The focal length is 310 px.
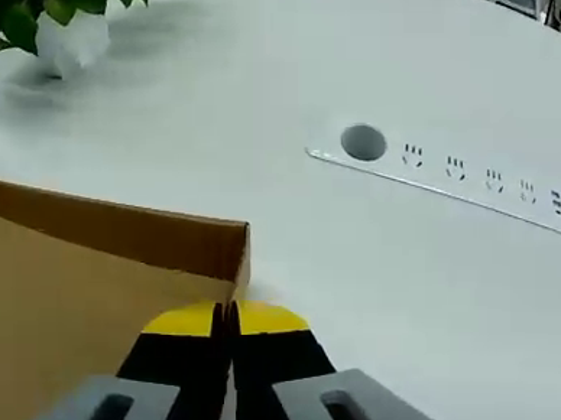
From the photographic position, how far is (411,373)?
0.511 ft

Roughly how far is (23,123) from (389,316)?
1.629ft

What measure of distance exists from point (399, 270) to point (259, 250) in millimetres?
97

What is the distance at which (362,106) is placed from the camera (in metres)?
0.276

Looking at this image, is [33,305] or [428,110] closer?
[33,305]

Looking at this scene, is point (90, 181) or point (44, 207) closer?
point (44, 207)

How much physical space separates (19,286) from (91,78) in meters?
0.331

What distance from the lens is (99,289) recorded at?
16.6 centimetres

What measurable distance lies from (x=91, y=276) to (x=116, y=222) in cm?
4.6

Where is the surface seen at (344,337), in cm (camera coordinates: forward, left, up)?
(17.3, -4.1, -7.8)

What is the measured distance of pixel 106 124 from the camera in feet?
0.945

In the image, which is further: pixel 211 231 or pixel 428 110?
pixel 428 110

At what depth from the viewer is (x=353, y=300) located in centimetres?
18.4

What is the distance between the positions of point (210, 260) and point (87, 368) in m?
0.099

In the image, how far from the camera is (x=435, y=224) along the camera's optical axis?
0.678 feet

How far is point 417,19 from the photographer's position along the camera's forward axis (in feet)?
1.251

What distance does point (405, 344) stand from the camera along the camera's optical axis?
16.6 centimetres

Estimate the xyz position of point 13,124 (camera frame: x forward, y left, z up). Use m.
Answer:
(0.315, 0.398, 0.117)

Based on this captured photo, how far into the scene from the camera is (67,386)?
12.0 centimetres

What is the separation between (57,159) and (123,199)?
0.406 ft

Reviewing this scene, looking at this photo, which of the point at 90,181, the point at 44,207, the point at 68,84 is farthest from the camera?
the point at 68,84

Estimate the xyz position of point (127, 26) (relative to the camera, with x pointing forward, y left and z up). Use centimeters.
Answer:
(44.4, 27.9, 34.5)

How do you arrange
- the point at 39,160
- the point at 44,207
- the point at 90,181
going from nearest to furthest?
the point at 44,207 → the point at 90,181 → the point at 39,160
